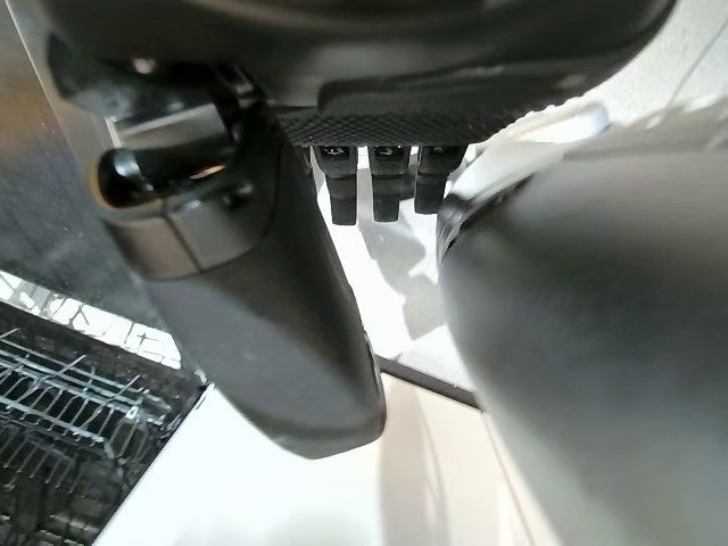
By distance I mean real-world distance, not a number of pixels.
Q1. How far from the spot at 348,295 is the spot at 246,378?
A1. 0.027 m

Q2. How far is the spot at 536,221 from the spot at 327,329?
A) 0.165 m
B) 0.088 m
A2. B

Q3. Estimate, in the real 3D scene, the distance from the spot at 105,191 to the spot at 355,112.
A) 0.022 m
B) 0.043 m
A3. B

